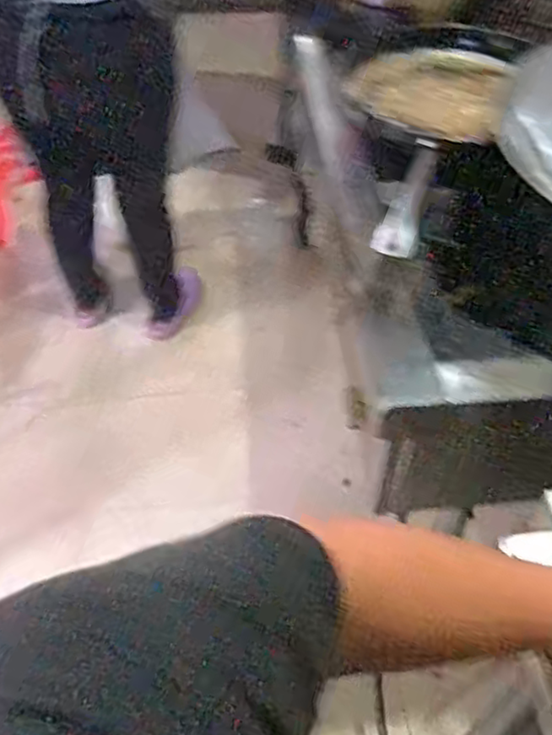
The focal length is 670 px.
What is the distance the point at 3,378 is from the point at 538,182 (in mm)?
1533

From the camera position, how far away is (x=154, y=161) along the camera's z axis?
1721mm

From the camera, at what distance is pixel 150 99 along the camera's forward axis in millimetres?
1639

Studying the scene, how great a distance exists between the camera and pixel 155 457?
183.3 cm

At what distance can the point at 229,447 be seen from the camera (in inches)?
71.74

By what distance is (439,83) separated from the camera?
106.2cm

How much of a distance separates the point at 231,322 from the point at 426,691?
100.5cm

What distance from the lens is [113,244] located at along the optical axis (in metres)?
1.818

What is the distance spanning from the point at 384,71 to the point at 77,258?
1073mm

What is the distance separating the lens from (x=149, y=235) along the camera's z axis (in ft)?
5.946

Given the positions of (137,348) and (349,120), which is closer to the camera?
(349,120)

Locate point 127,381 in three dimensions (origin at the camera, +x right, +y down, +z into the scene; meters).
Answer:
(-0.413, 0.036, 1.864)

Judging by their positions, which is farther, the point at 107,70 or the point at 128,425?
the point at 128,425

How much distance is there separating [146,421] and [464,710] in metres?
1.032

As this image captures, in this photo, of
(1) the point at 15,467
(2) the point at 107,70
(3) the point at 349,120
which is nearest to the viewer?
(3) the point at 349,120

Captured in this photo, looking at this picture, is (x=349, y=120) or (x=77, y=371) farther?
(x=77, y=371)

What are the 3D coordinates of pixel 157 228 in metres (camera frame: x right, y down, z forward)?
(-0.324, -0.383, 1.803)

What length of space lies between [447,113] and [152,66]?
0.867 m

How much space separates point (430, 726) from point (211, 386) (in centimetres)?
96.1

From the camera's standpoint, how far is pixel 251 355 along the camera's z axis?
1.830 metres

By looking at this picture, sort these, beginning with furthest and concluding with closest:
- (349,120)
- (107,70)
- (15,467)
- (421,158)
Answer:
(15,467) > (107,70) > (349,120) > (421,158)

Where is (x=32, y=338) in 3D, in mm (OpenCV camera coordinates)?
(-679, -84, 1867)

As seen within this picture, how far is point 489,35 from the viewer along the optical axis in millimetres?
1086
